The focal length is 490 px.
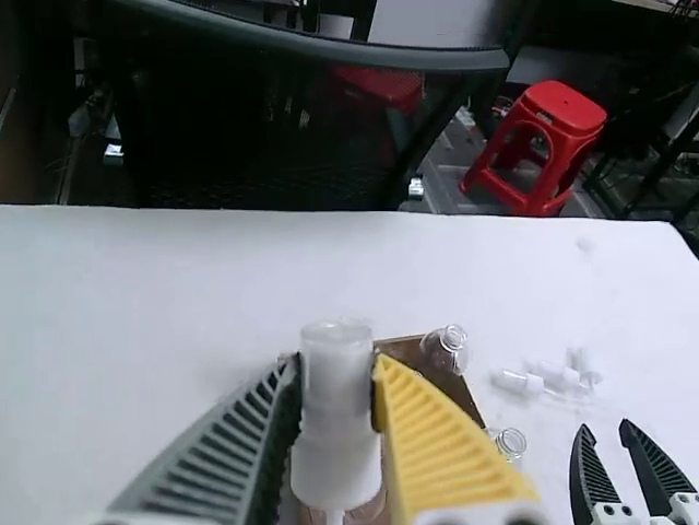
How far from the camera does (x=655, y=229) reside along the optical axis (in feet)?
2.311

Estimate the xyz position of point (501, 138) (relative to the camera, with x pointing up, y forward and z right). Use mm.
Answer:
(425, 1674, 510)

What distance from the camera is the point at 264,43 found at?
54.5 cm

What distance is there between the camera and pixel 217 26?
0.533 metres

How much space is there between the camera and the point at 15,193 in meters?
1.191

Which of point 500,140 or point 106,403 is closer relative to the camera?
point 106,403

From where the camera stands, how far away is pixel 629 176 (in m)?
2.032

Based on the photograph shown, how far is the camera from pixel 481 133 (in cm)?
204.7

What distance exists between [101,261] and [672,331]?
0.644 metres

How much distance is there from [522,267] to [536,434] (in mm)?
214

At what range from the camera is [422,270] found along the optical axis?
57.3cm

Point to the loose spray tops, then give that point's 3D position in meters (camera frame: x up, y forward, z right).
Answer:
(528,382), at (-0.119, 0.500, 0.179)

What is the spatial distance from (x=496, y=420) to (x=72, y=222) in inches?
18.81

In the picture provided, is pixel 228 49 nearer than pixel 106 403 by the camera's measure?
No

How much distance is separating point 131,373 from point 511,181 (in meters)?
1.597

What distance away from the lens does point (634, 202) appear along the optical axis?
189.5 centimetres

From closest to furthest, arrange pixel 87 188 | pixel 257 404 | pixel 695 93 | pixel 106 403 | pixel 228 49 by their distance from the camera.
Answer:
pixel 257 404
pixel 106 403
pixel 228 49
pixel 87 188
pixel 695 93

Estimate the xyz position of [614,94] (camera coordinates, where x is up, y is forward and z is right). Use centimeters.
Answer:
(75.9, 222.1, 118.1)
